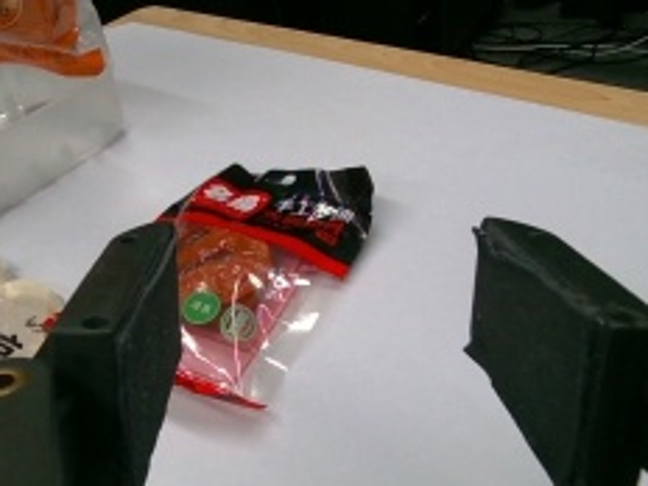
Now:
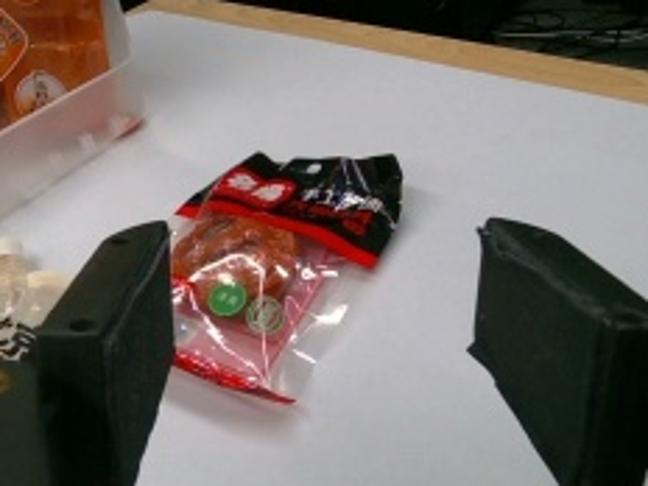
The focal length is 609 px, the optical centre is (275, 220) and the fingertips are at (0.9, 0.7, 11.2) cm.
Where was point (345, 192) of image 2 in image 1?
[319, 204]
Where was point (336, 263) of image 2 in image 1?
[308, 273]
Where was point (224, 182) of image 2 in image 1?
[201, 193]
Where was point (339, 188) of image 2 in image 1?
[312, 199]
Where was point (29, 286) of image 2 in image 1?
[6, 295]
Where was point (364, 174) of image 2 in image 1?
[337, 185]
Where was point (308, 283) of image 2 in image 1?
[281, 292]
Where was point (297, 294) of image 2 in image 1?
[270, 303]
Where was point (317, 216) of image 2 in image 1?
[290, 227]
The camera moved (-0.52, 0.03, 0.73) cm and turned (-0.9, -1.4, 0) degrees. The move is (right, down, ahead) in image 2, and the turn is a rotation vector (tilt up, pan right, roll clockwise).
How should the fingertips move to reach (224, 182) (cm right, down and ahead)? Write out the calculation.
Same point in image 1: (201, 193)
Lens distortion: small
Corrected for the turn = (201, 193) rotated by (0.9, 1.4, 0) degrees = (216, 183)
Disparity in x = 216 - 224 = -8 px, too small to triangulate
Depth by eye ≈ 33.7 cm
Right of the camera = (x - centre x) * depth / focal length = (224 - 275) * 33.7 / 609 = -2.8 cm
Down from the camera = (y - centre y) * depth / focal length = (182 - 220) * 33.7 / 609 = -2.1 cm
Offset = (right, down, depth) - fingertips = (-2.8, -2.1, 33.7) - (0.9, 0.7, 11.2) = (-3.7, -2.8, 22.5) cm
Between the fingers? no
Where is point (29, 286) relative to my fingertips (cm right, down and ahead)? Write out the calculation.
Same point in image 1: (6, 295)
Lens distortion: small
Corrected for the turn = (6, 295) rotated by (0.9, 1.4, 0) degrees = (24, 285)
Disparity in x = 24 - 29 = -5 px, too small to triangulate
Depth by eye ≈ 31.0 cm
Right of the camera = (x - centre x) * depth / focal length = (29 - 275) * 31.0 / 609 = -12.5 cm
Down from the camera = (y - centre y) * depth / focal length = (286 - 220) * 31.0 / 609 = 3.4 cm
Offset = (right, down, depth) - fingertips = (-12.5, 3.4, 31.0) - (0.9, 0.7, 11.2) = (-13.4, 2.7, 19.8) cm
Between the fingers? no
